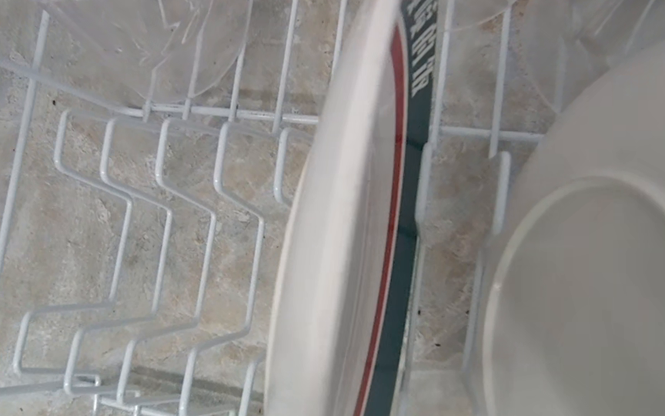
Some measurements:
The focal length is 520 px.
pixel x=472, y=280 observed depth (cm) = 25.7
Euclidean pixel x=189, y=188–pixel x=265, y=222 (cm) = 5.0
pixel x=63, y=273 depth from viewpoint (cm) = 29.5
pixel x=265, y=59 depth value (cm) = 29.0
estimated 3D distance, pixel x=238, y=410 to pixel x=63, y=273 (cm) = 13.1
